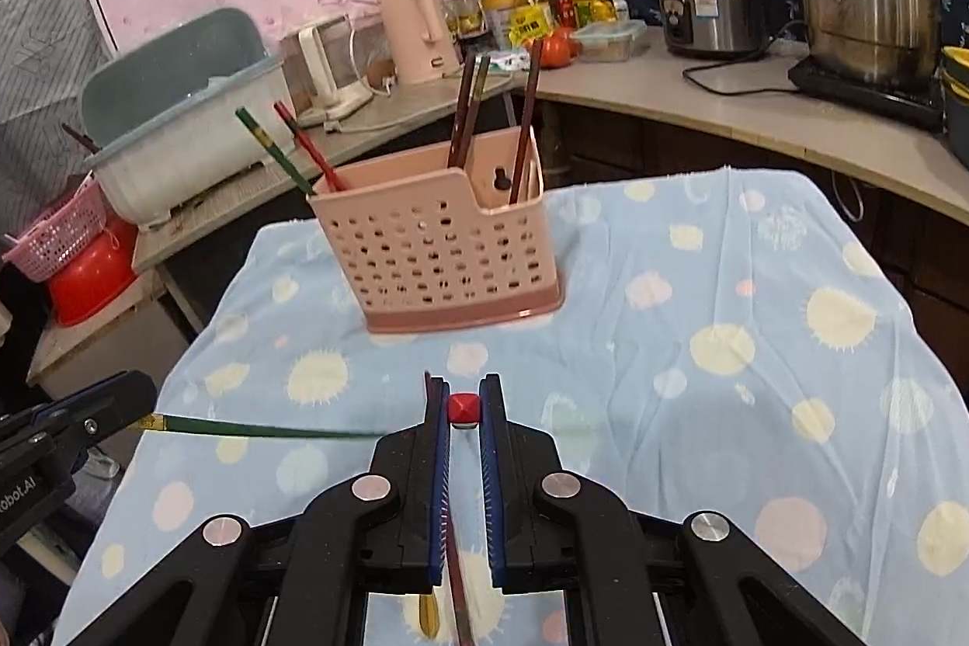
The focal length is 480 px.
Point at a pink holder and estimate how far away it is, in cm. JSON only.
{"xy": [432, 248], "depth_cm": 38.2}
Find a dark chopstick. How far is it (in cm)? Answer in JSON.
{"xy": [523, 137], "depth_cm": 37.6}
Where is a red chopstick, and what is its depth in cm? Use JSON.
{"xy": [299, 133], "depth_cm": 39.6}
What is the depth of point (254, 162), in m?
0.804
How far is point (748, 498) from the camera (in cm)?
22.5
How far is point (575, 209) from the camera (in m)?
0.507
